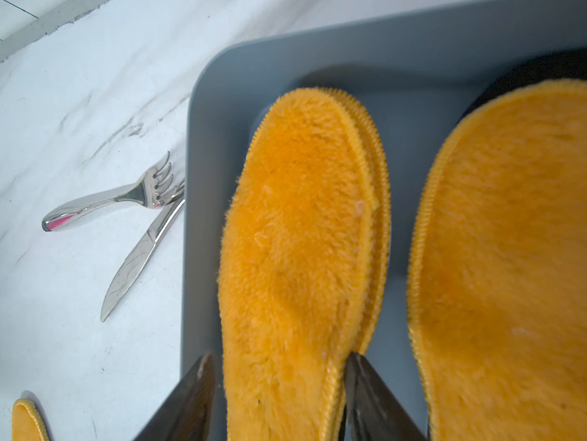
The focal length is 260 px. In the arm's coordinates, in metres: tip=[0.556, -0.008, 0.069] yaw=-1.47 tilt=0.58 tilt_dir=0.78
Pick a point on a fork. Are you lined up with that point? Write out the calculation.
Fork: pixel (138, 194)
Where the gripper would land: (288, 360)
Error right in the picture ~ -0.134 m
Error up in the picture ~ 0.066 m
Picture right, in the arm's axes = (cos(yaw), sin(yaw)) = (cos(-1.47), sin(-1.47)) = (0.101, -0.995)
Picture up, in the arm's axes = (-sin(yaw), cos(yaw)) = (0.995, 0.101)
Move = error right * picture right + error up * picture up = -0.134 * (0.101, -0.995) + 0.066 * (0.995, 0.101) = (0.052, 0.140) m
New position = tip + move = (0.556, -0.008) + (0.052, 0.140) = (0.608, 0.132) m
Length of the move = sqrt(0.052**2 + 0.140**2) = 0.149 m
Lined up (within 0.02 m)? 0.149 >= 0.02, so no
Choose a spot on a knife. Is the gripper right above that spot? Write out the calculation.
Knife: pixel (135, 261)
Where the gripper would land: (288, 360)
Error right in the picture ~ -0.141 m
Error up in the picture ~ 0.019 m
Picture right, in the arm's axes = (cos(yaw), sin(yaw)) = (cos(-1.47), sin(-1.47)) = (0.101, -0.995)
Picture up, in the arm's axes = (-sin(yaw), cos(yaw)) = (0.995, 0.101)
Move = error right * picture right + error up * picture up = -0.141 * (0.101, -0.995) + 0.019 * (0.995, 0.101) = (0.005, 0.142) m
New position = tip + move = (0.556, -0.008) + (0.005, 0.142) = (0.561, 0.134) m
Length of the move = sqrt(0.005**2 + 0.142**2) = 0.142 m
Lined up (within 0.02 m)? 0.142 >= 0.02, so no
